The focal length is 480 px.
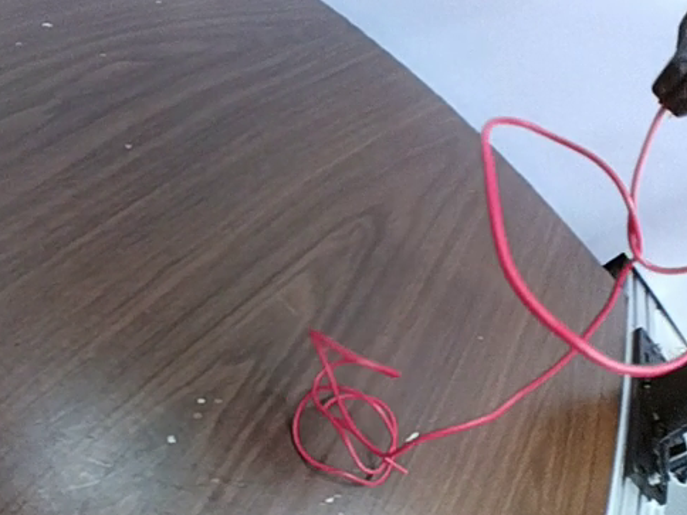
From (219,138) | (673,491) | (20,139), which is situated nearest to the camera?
(20,139)

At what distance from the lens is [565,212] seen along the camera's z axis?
552 millimetres

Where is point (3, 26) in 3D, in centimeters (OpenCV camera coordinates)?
(-22.9, -16.6, 24.6)

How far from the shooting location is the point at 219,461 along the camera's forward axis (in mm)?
179

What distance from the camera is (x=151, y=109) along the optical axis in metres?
0.271

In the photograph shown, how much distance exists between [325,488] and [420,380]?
9.0cm

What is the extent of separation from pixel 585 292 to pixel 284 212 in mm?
326

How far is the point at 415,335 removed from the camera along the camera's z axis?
0.279 meters

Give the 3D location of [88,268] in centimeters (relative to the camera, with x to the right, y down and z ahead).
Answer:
(-11.5, 0.3, 19.6)

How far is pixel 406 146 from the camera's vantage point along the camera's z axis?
1.307 ft

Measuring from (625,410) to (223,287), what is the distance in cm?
36.8

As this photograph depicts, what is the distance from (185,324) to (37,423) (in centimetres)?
8.0

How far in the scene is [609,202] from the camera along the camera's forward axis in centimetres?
52.8

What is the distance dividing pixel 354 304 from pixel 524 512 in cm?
16.5

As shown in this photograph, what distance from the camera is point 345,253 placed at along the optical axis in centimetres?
28.7

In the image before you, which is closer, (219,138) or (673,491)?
(219,138)

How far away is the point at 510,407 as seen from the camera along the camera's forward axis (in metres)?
0.288

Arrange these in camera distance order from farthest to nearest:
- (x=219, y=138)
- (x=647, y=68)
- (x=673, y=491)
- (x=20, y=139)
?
(x=647, y=68)
(x=673, y=491)
(x=219, y=138)
(x=20, y=139)

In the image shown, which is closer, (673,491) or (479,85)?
(673,491)

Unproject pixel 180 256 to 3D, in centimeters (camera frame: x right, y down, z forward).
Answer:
(-8.0, -0.1, 22.6)

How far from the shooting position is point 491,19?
19.17 inches

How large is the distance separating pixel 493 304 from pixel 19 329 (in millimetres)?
300

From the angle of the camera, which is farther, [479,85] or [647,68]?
[479,85]
